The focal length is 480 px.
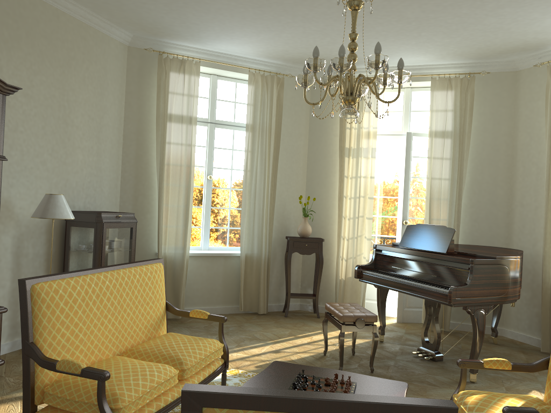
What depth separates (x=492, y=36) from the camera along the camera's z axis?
542 cm

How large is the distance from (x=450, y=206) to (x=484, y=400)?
4.18 m

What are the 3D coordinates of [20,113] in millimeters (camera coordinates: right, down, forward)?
(-2466, -898, 4618)

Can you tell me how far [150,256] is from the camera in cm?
626

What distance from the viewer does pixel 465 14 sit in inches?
192

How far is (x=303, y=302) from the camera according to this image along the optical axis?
721 cm

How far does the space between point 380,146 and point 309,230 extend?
1.69 meters

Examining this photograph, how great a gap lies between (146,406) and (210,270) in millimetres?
4016

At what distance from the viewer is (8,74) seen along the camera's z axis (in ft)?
14.7

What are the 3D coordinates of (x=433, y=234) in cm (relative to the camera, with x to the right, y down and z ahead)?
(166, 29, 500)

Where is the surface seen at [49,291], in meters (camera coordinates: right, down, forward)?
(-1.23, 0.47, 2.61)

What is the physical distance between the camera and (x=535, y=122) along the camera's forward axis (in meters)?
6.00

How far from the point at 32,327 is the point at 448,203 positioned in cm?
536

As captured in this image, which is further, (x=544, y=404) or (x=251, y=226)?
(x=251, y=226)

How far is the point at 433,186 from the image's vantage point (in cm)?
637

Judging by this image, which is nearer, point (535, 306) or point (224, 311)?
point (535, 306)

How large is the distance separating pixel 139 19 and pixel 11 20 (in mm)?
1396

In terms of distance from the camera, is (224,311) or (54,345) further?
(224,311)

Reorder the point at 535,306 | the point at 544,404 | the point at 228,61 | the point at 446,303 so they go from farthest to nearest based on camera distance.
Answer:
1. the point at 228,61
2. the point at 535,306
3. the point at 446,303
4. the point at 544,404

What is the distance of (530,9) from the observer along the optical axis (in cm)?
468

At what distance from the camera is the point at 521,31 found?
5.23m

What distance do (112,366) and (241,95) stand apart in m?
5.10

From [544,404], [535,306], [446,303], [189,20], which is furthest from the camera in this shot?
[535,306]
